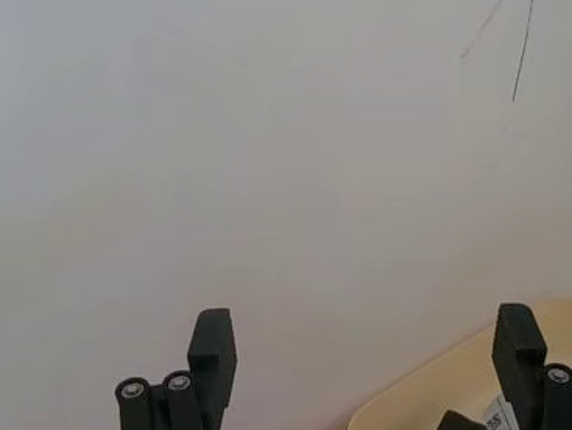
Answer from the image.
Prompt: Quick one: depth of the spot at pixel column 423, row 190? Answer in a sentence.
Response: The depth at the spot at pixel column 423, row 190 is 0.478 m.

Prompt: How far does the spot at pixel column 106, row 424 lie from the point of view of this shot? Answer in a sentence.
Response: Along the camera's viewing axis, the spot at pixel column 106, row 424 is 0.366 m out.

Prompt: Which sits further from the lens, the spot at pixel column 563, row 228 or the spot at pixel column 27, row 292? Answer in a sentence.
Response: Between the spot at pixel column 27, row 292 and the spot at pixel column 563, row 228, the more distant from the lens is the spot at pixel column 563, row 228.

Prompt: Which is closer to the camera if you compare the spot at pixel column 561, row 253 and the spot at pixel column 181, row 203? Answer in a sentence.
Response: Of the spot at pixel column 561, row 253 and the spot at pixel column 181, row 203, nearest the camera position is the spot at pixel column 181, row 203.

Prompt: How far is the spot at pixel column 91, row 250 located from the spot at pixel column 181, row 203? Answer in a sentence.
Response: Measured in 3D, the distance from the spot at pixel column 91, row 250 to the spot at pixel column 181, row 203 is 0.055 m.

